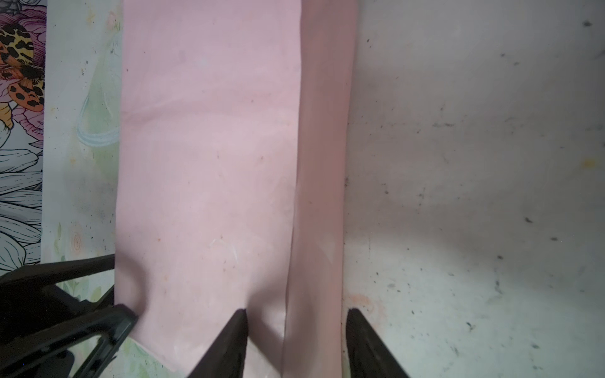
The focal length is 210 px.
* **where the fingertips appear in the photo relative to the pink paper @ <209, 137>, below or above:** below
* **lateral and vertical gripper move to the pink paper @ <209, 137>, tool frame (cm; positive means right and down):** [-4.0, -6.8]
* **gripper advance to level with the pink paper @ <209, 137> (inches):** 1.6
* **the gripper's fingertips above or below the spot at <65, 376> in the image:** above
